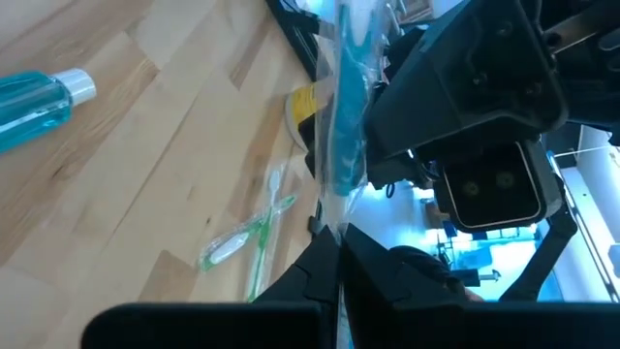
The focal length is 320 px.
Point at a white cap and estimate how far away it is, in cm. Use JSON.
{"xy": [74, 78], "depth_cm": 21.4}
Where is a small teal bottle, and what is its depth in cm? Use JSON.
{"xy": [40, 96], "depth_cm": 19.5}
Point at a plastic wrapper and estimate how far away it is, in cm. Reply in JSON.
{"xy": [358, 30], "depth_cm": 10.3}
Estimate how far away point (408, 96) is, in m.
0.10
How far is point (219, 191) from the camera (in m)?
0.34
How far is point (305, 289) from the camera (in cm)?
6.2
